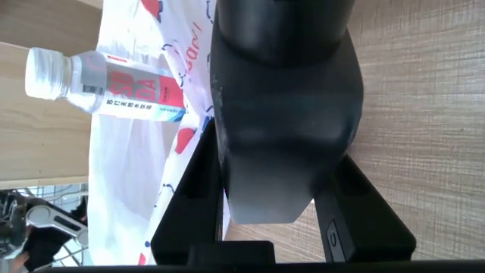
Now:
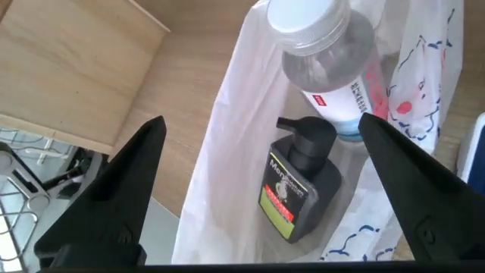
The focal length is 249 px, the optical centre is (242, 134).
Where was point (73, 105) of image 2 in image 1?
[44, 155]
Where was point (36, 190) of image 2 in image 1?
[79, 228]
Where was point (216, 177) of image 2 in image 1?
[107, 181]
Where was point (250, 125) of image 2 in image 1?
[127, 134]
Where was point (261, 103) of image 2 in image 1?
hidden
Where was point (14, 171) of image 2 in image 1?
[56, 217]
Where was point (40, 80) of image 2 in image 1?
[9, 146]
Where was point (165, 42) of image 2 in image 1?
hidden
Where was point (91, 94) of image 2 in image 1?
[55, 141]
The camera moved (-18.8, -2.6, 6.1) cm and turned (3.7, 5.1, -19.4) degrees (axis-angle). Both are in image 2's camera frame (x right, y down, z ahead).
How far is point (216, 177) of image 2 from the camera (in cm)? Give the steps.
Same point in image 1: (107, 181)
Lens distortion: small
Corrected for the turn = (107, 181) rotated by (-3.7, -5.1, 19.4) degrees = (64, 146)
Parallax in x = 64 − 216 = -152 px
Pixels from centre = 64 − 242 = -178 px
Depth = (focal length × move right − pixels from centre × move ahead) ÷ parallax = (249 × (-18.8) − (-178) × 6.1) ÷ (-152) = (-4681.2 − (-1085.8)) ÷ (-152) = -3595.4 ÷ (-152) = 23.7 cm
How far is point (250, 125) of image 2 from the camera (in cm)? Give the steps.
Same point in image 1: (127, 134)
Lens distortion: small
Corrected for the turn = (127, 134) rotated by (-3.7, -5.1, 19.4) degrees = (104, 106)
Parallax in x = 104 − 250 = -146 px
Pixels from centre = 104 − 242 = -138 px
Depth = (focal length × move right − pixels from centre × move ahead) ÷ parallax = (249 × (-18.8) − (-138) × 6.1) ÷ (-146) = (-4681.2 − (-841.8)) ÷ (-146) = -3839.4 ÷ (-146) = 26.3 cm
